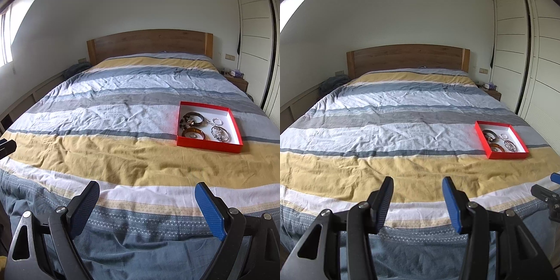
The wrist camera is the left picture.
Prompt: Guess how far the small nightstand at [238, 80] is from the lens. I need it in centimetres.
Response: Around 129.2 centimetres.

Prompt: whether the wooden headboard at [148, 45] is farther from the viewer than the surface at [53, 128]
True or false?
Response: true

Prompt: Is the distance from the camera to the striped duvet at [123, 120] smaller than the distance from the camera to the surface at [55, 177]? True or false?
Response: false

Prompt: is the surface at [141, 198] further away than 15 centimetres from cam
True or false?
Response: true

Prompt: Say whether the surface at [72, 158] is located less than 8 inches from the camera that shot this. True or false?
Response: false

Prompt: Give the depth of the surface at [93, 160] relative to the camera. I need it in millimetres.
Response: That's 349 millimetres.

